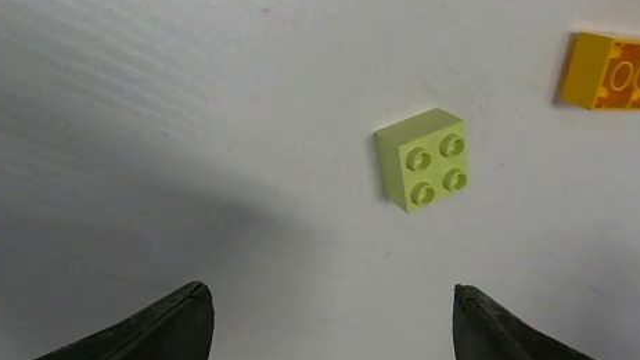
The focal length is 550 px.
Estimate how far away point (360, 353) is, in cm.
28.1
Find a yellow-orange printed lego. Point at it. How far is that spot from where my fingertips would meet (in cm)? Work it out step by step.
Where the fingertips would meet: pixel (330, 296), depth ≈ 14.9 cm
Yellow-orange printed lego: pixel (614, 74), depth ≈ 24.1 cm
Forward = object depth - fingertip depth = 24.1 - 14.9 = 9.2 cm
Right of the fingertips ≈ 12.3 cm
Down from the fingertips ≈ -8.9 cm
Straight-line distance = sqrt(forward^2 + right^2 + down^2) = sqrt(9.2^2 + 12.3^2 + (-8.9)^2) = 17.8 cm
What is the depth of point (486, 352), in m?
0.11
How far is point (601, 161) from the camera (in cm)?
29.8
